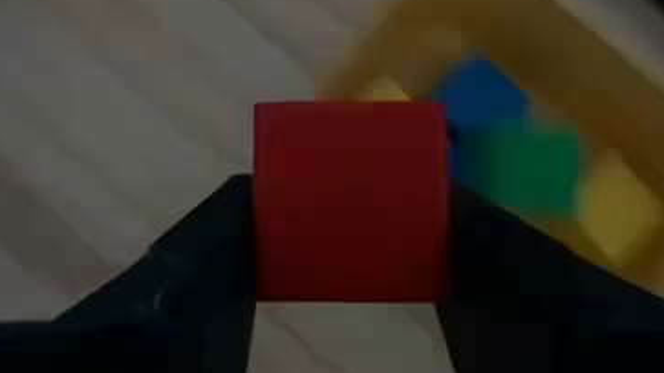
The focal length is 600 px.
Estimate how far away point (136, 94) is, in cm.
26.1
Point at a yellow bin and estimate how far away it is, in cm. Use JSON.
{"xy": [474, 8], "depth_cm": 23.9}
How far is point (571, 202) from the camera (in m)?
0.206
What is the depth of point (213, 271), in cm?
7.1
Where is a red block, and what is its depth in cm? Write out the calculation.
Position in the image: (348, 158)
Opposite edges: (352, 103), (352, 300)
Apparent size = 300 - 103 = 197 px
Physical size ≈ 2.9 cm
Distance = focal length * physical size / apparent size = 600 * 2.9 / 197 = 8.8 cm
